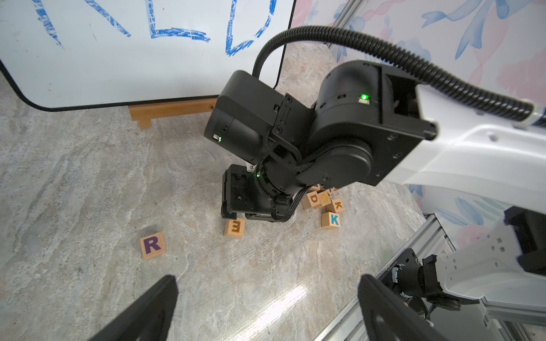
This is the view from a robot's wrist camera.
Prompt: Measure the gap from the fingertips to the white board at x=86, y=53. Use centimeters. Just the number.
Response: 35.0

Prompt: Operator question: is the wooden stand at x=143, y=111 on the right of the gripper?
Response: No.

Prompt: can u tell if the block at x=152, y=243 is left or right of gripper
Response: left

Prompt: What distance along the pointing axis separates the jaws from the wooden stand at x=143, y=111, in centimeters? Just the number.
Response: 26.5

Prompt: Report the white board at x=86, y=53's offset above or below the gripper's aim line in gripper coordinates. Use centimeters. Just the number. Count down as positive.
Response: -10.7

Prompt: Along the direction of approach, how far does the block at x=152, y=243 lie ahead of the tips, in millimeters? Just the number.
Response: 146

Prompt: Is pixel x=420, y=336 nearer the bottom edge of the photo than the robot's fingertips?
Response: Yes.

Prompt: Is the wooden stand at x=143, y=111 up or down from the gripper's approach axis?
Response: up

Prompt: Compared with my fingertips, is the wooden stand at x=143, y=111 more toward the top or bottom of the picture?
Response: Top.

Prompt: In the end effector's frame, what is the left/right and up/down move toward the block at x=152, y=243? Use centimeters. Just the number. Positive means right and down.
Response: -17.1, 12.4

